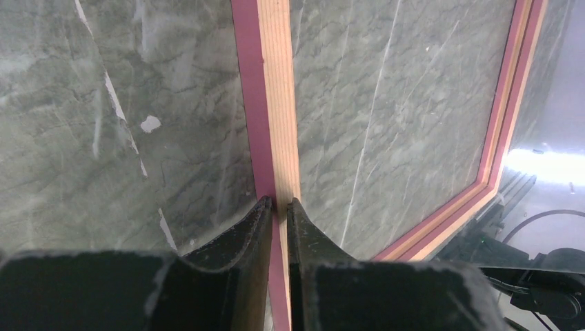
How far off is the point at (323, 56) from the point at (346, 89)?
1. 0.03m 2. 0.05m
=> 1
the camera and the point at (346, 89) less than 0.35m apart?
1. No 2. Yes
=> 2
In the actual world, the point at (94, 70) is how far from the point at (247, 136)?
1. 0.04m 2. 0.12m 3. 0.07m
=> 3
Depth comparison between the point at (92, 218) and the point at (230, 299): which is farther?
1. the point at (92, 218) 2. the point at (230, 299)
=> 1
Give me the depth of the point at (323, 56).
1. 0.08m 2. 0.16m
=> 2
